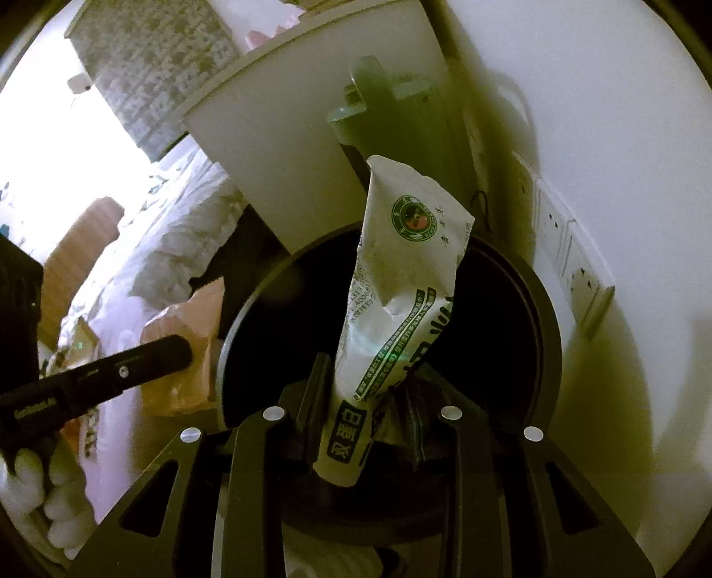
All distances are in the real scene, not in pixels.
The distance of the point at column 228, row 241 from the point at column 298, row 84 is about 63.1 centimetres.
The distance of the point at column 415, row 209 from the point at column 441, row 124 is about 32.2 centimetres.
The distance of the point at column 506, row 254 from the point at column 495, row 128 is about 32.4 centimetres.
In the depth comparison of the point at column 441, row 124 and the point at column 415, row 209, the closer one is the point at column 415, row 209.
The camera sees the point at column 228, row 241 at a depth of 89.1 centimetres.
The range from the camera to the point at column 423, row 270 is 9.0 centimetres.
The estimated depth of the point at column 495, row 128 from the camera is 35.5 centimetres.
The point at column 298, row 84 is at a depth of 40.9 centimetres.
